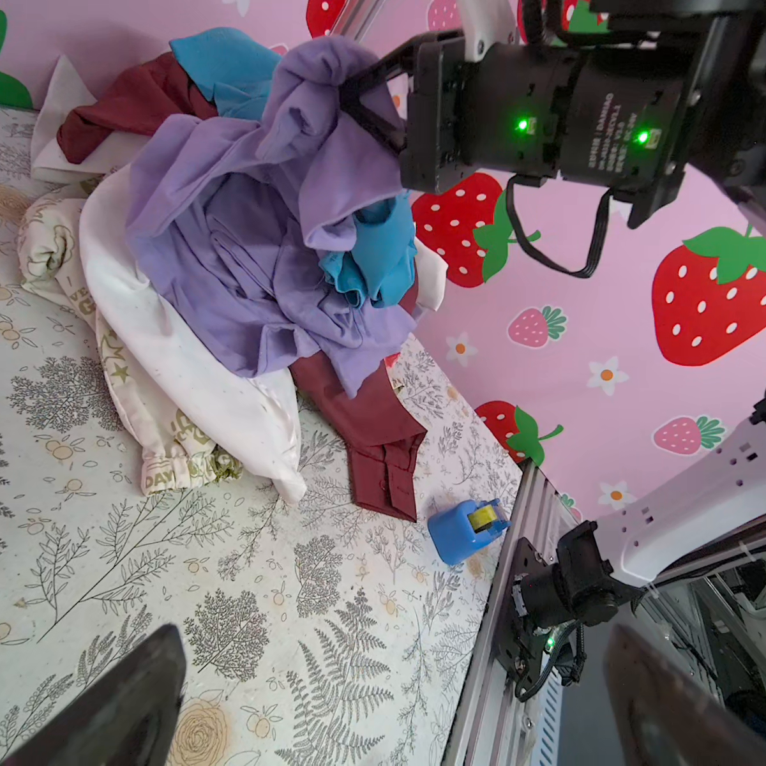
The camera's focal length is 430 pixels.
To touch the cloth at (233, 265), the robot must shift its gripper 12.9 cm left, 2.2 cm up and 29.1 cm forward.
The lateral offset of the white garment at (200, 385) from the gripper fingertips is 14.8 cm left.
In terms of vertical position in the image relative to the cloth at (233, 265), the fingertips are further down.
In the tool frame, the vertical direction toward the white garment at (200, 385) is down.
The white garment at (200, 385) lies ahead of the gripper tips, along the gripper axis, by 23.5 cm.
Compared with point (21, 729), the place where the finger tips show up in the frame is higher.
